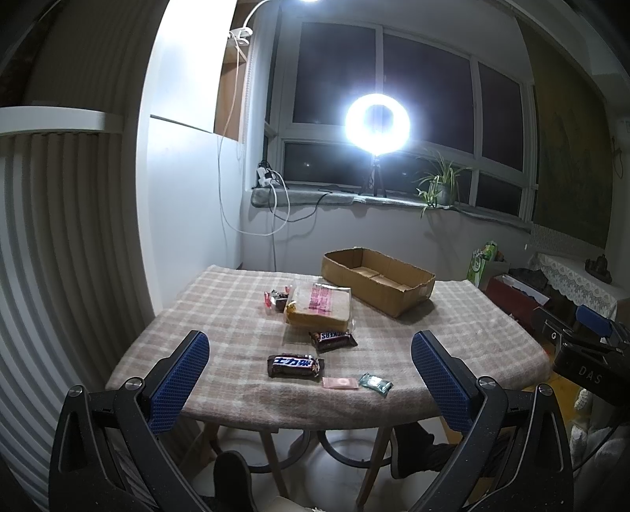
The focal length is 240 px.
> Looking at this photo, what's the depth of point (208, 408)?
roughly 23.6 centimetres
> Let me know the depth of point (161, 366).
roughly 7.7 centimetres
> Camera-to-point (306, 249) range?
roughly 103.3 centimetres
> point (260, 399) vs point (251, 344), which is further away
point (251, 344)
